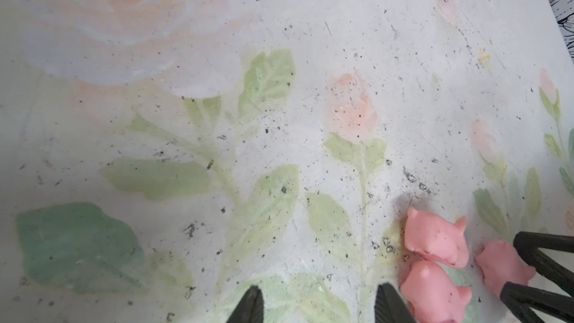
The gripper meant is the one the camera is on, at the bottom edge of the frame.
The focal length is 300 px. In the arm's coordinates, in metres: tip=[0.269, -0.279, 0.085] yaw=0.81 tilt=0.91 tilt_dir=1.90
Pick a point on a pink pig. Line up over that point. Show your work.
Pink pig: pixel (438, 300)
Going straight down, the gripper lands at: (245, 280)
Error right in the picture ≈ 0.115 m
Error up in the picture ≈ -0.016 m
Picture right, in the arm's axes = (cos(yaw), sin(yaw)) = (cos(0.81), sin(0.81)) = (0.689, 0.724)
Picture up, in the arm's axes = (-sin(yaw), cos(yaw)) = (-0.724, 0.689)
Move = error right * picture right + error up * picture up = 0.115 * (0.689, 0.724) + (-0.016) * (-0.724, 0.689) = (0.091, 0.072) m
Goal = tip + move = (0.269, -0.279) + (0.091, 0.072) = (0.360, -0.207) m
Length of the move = sqrt(0.091^2 + 0.072^2) = 0.116 m
Lined up to begin with (within 0.02 m)? 0.116 >= 0.02, so no
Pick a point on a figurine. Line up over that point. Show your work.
Figurine: pixel (501, 264)
Going straight down, the gripper lands at: (245, 280)
Error right in the picture ≈ 0.202 m
Error up in the picture ≈ -0.001 m
Picture right, in the arm's axes = (cos(yaw), sin(yaw)) = (cos(0.81), sin(0.81)) = (0.689, 0.724)
Picture up, in the arm's axes = (-sin(yaw), cos(yaw)) = (-0.724, 0.689)
Move = error right * picture right + error up * picture up = 0.202 * (0.689, 0.724) + (-0.001) * (-0.724, 0.689) = (0.140, 0.146) m
Goal = tip + move = (0.269, -0.279) + (0.140, 0.146) = (0.409, -0.133) m
Length of the move = sqrt(0.140^2 + 0.146^2) = 0.202 m
Lined up to begin with (within 0.02 m)? 0.202 >= 0.02, so no
